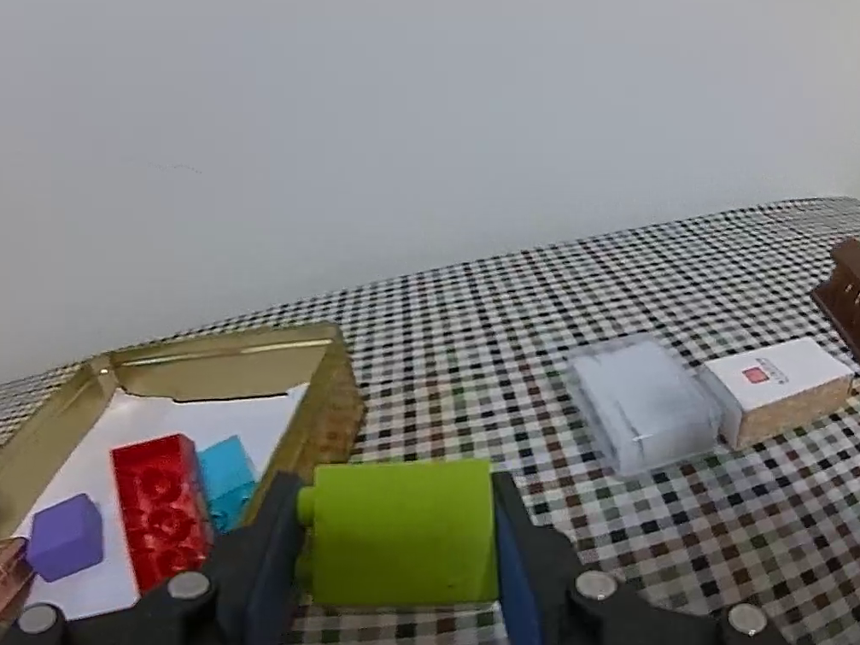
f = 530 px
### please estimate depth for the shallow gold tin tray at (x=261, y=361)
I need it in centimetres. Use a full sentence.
The shallow gold tin tray at (x=261, y=361) lies at roughly 29.3 centimetres from the camera.

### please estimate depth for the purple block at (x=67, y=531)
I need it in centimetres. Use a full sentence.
The purple block at (x=67, y=531) lies at roughly 19.7 centimetres from the camera.

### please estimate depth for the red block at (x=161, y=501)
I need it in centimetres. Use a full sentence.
The red block at (x=161, y=501) lies at roughly 16.0 centimetres from the camera.

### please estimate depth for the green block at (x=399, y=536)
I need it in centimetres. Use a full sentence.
The green block at (x=399, y=536) lies at roughly 9.8 centimetres from the camera.

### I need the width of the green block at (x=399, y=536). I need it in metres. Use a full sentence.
Width-wise, the green block at (x=399, y=536) comes in at 0.036 metres.

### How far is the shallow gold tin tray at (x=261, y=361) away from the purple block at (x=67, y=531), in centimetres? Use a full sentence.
distance from the shallow gold tin tray at (x=261, y=361) to the purple block at (x=67, y=531) is roughly 14.4 centimetres

